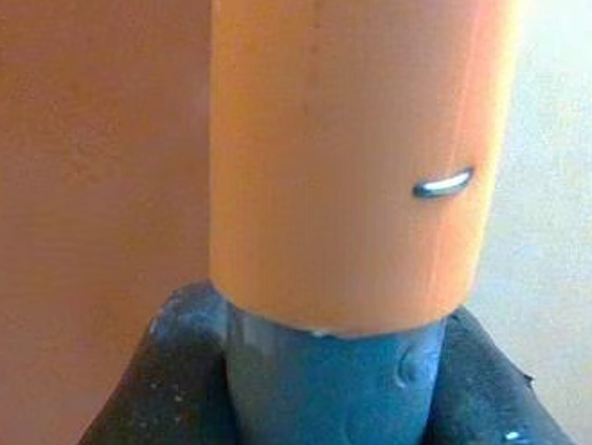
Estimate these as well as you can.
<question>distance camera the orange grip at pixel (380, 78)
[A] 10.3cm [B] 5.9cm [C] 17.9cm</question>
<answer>[B] 5.9cm</answer>
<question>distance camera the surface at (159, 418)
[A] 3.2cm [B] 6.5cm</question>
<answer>[B] 6.5cm</answer>
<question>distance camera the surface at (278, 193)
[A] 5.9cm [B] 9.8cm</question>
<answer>[A] 5.9cm</answer>
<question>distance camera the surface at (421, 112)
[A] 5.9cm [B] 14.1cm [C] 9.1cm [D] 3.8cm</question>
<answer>[A] 5.9cm</answer>
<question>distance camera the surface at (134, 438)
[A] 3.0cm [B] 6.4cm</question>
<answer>[B] 6.4cm</answer>
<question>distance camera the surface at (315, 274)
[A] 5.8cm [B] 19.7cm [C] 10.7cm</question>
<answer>[A] 5.8cm</answer>
